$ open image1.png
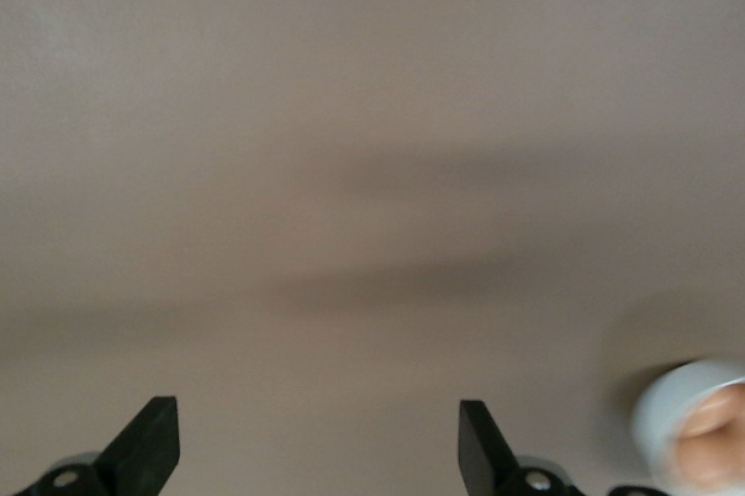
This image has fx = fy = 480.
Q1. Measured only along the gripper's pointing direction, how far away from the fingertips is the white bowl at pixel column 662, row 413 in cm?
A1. About 20.2 cm.

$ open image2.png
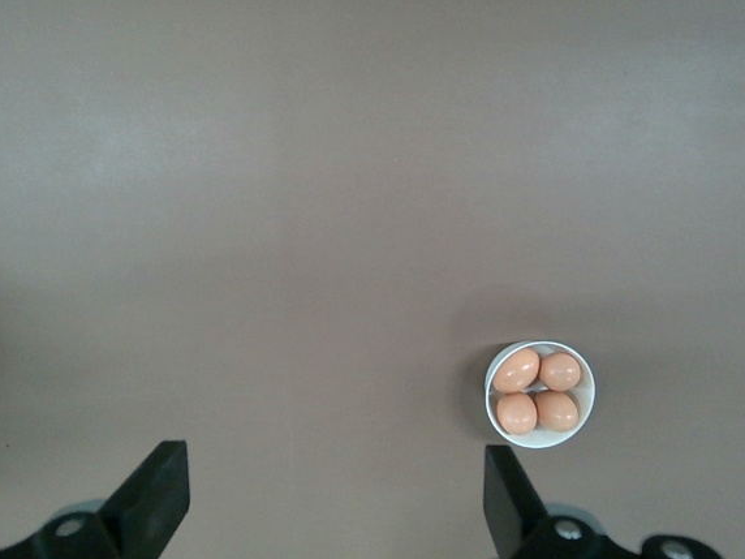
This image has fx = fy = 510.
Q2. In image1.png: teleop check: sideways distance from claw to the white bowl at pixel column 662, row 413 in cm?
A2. Right by 26.0 cm.

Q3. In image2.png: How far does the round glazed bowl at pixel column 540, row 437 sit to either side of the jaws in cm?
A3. Right by 19.4 cm.

